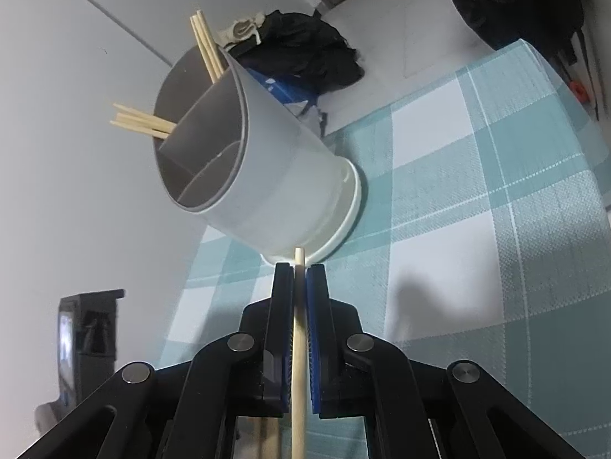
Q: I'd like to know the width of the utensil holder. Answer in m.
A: approx. 0.099 m
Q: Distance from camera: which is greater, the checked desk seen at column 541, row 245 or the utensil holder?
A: the utensil holder
